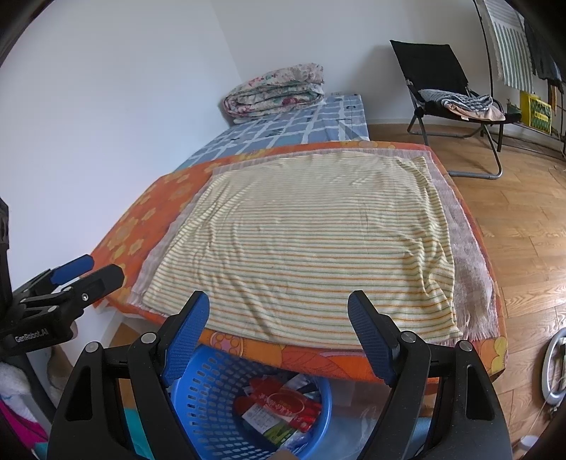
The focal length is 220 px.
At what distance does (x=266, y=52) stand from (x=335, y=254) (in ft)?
6.158

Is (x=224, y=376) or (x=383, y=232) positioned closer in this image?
(x=383, y=232)

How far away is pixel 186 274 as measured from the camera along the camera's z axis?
0.361 meters

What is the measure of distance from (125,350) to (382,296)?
262 millimetres

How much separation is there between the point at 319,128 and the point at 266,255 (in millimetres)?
721

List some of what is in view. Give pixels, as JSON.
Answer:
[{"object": "wooden floor", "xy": [524, 230]}]

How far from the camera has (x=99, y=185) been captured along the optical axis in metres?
0.672

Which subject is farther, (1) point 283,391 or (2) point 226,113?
(2) point 226,113

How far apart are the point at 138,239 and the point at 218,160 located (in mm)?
428

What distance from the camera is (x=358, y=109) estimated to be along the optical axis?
38.27 inches

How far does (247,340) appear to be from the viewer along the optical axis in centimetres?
25.2

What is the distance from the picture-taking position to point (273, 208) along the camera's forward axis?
0.425m

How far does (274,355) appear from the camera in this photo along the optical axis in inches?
9.10

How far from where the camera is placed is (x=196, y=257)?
0.381 m

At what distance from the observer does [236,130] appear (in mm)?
1285

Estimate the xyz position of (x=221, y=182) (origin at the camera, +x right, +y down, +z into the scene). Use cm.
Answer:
(-16.0, -14.8, 58.3)

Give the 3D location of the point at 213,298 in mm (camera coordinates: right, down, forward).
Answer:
(-98, 96, 309)

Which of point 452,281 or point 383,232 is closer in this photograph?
point 452,281
